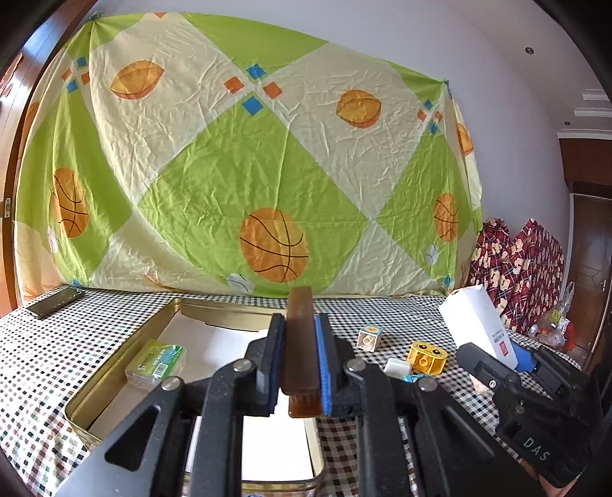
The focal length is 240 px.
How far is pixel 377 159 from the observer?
537 mm

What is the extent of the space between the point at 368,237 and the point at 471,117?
0.74m

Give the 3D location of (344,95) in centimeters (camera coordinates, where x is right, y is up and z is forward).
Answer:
(11.5, 42.3, 47.9)

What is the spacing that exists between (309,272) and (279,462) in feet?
1.38

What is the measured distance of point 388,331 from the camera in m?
0.42

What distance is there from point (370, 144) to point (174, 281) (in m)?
0.58

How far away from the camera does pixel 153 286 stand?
459 millimetres

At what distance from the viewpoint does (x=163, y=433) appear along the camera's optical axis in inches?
1.73

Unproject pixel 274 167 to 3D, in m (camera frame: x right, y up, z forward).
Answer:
(-0.053, 0.199, 0.465)

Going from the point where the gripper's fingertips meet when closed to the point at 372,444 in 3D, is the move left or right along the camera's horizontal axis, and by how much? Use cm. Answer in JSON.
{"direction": "right", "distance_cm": 1.9}

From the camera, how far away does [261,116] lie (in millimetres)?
433

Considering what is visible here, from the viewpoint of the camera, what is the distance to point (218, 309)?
1.179 ft

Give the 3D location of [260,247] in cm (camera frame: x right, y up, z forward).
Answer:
(-8.1, 2.9, 48.8)

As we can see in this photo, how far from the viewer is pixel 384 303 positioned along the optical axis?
58.0cm

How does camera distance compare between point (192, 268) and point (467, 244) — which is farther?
point (467, 244)

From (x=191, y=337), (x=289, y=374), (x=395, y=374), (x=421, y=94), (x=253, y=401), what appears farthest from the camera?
(x=421, y=94)

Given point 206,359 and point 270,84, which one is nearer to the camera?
point 206,359

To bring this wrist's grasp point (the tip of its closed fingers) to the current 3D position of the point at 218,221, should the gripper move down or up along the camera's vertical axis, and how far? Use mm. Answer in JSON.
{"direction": "up", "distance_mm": 116}

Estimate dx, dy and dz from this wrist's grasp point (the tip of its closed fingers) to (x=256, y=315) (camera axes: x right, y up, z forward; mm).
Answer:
(-69, -52, 234)

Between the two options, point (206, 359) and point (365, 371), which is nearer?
point (365, 371)

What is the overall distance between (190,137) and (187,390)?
482mm

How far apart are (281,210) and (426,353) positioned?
1.267 ft

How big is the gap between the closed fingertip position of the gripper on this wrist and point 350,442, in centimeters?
15.0

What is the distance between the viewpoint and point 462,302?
133 millimetres

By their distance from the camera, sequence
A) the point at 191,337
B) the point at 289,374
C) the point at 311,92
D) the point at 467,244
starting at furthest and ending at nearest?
the point at 467,244 > the point at 311,92 > the point at 191,337 > the point at 289,374

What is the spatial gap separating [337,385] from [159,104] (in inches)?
22.43

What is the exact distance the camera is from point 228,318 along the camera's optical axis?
0.36 meters
